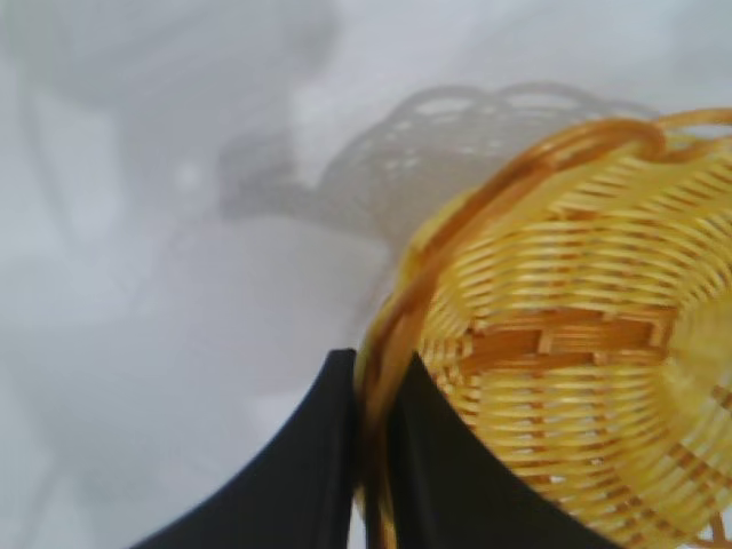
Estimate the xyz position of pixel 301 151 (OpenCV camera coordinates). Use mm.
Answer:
(-22, -33, 183)

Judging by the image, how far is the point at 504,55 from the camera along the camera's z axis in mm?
182

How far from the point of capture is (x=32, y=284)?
0.18m

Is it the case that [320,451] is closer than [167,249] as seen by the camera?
Yes

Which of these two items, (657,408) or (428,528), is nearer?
(428,528)

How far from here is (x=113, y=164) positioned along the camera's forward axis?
0.18 meters

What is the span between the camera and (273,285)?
19.4 centimetres

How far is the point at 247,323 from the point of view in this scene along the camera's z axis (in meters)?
0.20

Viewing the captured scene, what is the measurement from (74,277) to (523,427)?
0.14 m

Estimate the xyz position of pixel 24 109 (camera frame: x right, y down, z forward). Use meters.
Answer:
(-0.099, -0.043, 0.170)

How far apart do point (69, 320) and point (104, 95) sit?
72 millimetres

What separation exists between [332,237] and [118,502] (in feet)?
0.40

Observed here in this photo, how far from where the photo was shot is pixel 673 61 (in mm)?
188

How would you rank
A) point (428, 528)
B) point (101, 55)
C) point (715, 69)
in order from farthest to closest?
point (715, 69) → point (101, 55) → point (428, 528)

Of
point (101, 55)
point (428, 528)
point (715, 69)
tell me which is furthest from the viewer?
point (715, 69)

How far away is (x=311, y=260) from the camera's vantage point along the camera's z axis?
0.19 meters

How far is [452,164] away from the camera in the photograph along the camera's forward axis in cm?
19.0

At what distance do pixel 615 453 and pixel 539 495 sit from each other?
0.12 meters

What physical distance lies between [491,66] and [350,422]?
12.9 centimetres

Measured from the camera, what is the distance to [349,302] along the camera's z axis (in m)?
0.20

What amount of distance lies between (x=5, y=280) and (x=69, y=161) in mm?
43

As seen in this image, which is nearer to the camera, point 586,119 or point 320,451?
point 320,451

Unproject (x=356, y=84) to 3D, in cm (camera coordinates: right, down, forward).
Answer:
(-0.5, -5.3, 17.9)
